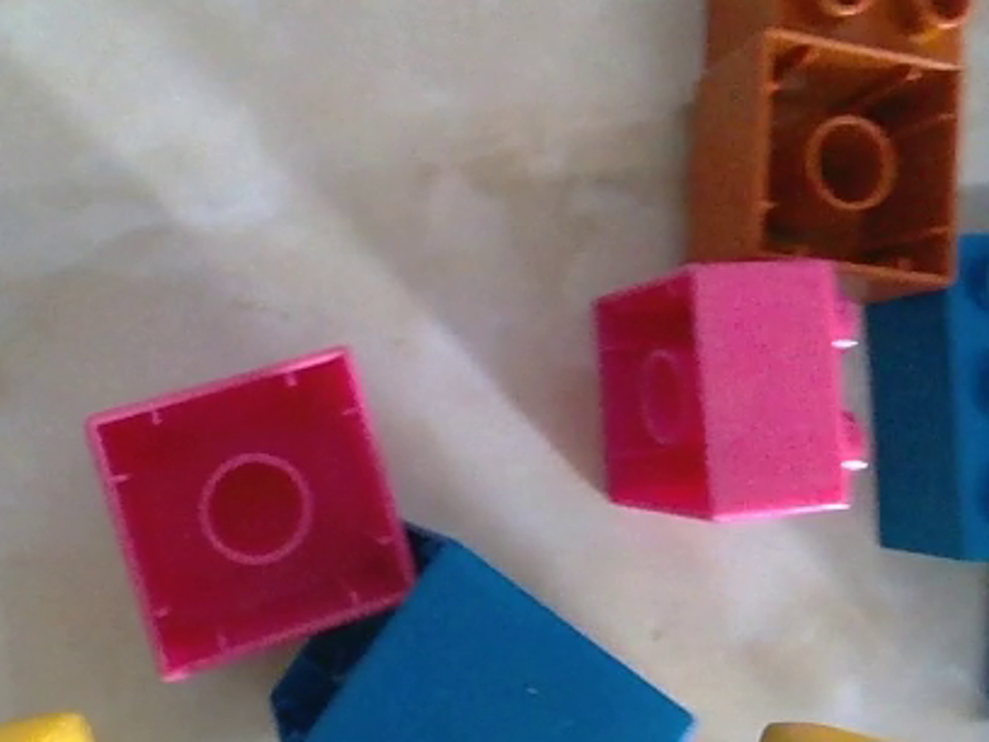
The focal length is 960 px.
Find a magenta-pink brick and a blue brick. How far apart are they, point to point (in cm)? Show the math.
Magenta-pink brick: at (721, 352), depth ≈ 11.6 cm
Blue brick: at (459, 721), depth ≈ 10.7 cm
Offset in the image plane ≈ 5.3 cm
Depth offset = 11.6 - 10.7 = 0.9 cm
Distance = √(offset in the image plane² + depth offset²) = √(5.3² + 0.9²) = 5.4 cm
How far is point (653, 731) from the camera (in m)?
0.112
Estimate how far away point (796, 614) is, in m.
0.152
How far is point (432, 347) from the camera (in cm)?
14.0
